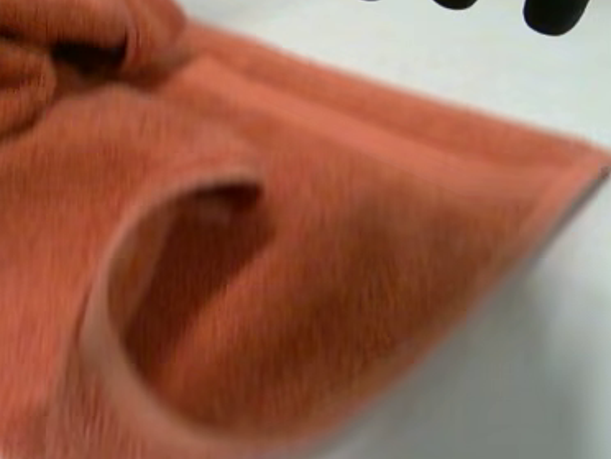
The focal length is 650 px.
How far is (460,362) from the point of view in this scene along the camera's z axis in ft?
0.636

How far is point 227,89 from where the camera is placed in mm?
340

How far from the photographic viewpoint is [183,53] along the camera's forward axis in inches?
14.68

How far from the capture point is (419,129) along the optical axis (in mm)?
305

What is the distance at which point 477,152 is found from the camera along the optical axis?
11.32 inches

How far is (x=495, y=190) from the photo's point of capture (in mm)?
263

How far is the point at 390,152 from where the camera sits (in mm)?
288
